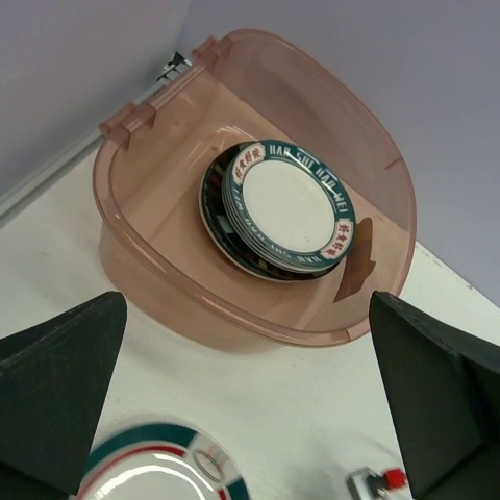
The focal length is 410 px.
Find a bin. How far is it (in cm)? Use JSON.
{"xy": [239, 313], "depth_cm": 33.0}
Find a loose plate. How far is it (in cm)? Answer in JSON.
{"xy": [160, 476], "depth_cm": 39.2}
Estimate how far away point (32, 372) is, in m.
0.090
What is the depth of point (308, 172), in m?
0.589
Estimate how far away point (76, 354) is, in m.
0.111
